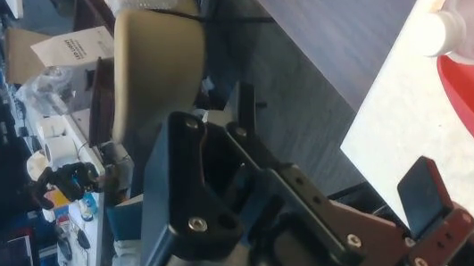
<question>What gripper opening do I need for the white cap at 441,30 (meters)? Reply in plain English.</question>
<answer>Width-wise, the white cap at 441,30 comes in at 0.034 m.</answer>
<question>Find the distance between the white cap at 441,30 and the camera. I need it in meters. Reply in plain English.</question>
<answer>The camera sees the white cap at 441,30 at a depth of 0.393 m.</answer>
